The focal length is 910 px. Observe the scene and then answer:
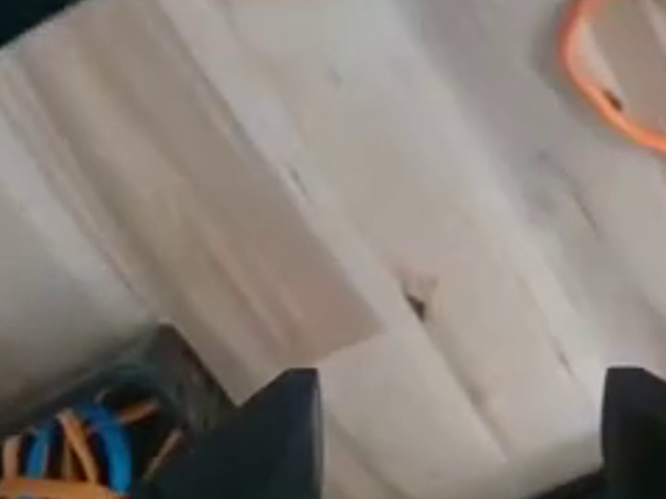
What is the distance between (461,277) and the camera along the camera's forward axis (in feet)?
0.945

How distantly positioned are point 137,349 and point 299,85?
3.86 inches

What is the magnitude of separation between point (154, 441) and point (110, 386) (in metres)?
0.038

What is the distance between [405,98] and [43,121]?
0.355ft

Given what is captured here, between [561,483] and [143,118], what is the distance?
0.628 ft

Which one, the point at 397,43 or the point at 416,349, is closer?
the point at 397,43

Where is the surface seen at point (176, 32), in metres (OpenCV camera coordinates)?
(-0.044, -0.062, 0.259)

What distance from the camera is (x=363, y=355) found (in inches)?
11.98

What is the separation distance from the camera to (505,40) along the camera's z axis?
25.2cm

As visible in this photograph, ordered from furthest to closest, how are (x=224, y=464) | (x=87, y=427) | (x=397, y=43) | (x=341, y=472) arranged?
(x=341, y=472)
(x=87, y=427)
(x=397, y=43)
(x=224, y=464)

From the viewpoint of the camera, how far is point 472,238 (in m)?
0.281

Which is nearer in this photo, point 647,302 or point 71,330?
point 647,302

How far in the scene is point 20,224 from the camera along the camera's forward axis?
292mm

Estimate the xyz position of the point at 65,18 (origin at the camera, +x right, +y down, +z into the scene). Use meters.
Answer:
(-0.075, -0.065, 0.260)

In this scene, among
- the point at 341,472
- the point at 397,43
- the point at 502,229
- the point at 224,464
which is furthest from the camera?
the point at 341,472

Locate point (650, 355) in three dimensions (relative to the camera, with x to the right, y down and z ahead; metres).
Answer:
(0.106, 0.035, 0.295)

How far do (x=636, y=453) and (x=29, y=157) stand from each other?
0.232 m

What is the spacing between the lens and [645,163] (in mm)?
265

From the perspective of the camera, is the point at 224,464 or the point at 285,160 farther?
the point at 285,160

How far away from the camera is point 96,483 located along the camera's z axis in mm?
307

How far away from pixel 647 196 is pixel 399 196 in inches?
2.98

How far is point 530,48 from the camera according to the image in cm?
25.2

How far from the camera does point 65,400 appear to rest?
293 mm
